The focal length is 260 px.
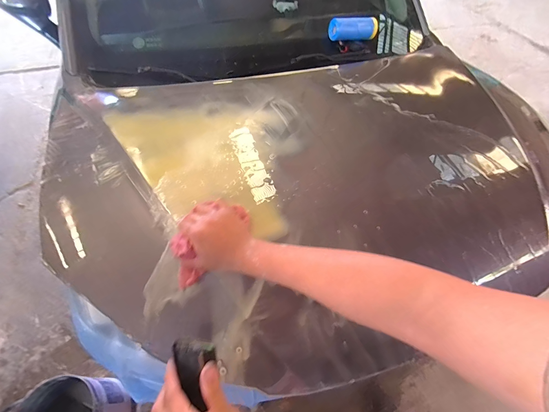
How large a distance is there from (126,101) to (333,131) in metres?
0.558

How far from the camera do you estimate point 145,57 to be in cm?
84.3

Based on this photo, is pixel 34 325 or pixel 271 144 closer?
pixel 271 144

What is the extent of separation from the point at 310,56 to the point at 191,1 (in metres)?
1.354

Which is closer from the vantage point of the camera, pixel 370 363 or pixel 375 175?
pixel 370 363

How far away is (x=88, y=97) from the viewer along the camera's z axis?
73.6 centimetres

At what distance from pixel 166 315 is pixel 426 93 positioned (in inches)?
54.25

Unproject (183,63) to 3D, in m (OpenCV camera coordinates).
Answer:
(-0.301, -0.473, 0.857)

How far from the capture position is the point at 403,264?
30.4cm

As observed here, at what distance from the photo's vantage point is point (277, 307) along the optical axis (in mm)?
450

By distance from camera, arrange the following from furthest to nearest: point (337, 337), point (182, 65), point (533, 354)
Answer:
point (182, 65)
point (337, 337)
point (533, 354)

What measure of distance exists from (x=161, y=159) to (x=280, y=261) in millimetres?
368

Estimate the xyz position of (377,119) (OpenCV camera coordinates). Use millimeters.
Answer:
(268, -225, 674)

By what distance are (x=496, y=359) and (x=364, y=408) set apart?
1337 mm

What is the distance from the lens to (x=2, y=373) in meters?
1.263

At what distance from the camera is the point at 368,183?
1.881ft

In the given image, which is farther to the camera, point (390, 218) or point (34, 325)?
point (34, 325)

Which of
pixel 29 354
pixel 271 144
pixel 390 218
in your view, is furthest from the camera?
pixel 29 354

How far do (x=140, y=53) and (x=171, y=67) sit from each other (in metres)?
0.103

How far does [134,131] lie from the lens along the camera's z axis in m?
0.617

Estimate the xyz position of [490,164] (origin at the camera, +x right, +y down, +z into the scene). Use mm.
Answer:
(525, -101, 629)

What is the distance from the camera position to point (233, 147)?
0.586 meters
